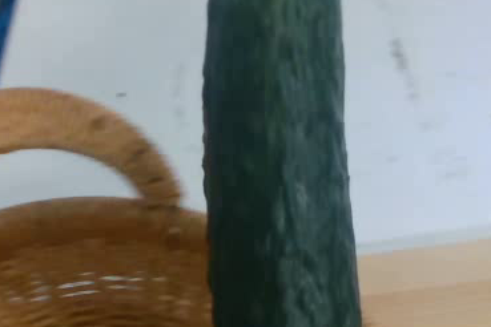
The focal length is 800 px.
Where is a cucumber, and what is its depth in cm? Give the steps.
Pixel: (282, 243)
Edge pixels: (211, 257), (354, 248)
Size in the image = √((354 − 211)² + (257 − 248)²) = 143 px
True size ≈ 2.7 cm
Distance from the camera = focal length × true size ÷ size in the image = 800 × 2.7 ÷ 143 = 15.1 cm
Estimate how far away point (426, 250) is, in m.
0.358
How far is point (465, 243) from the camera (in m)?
0.356
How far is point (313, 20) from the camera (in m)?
0.145
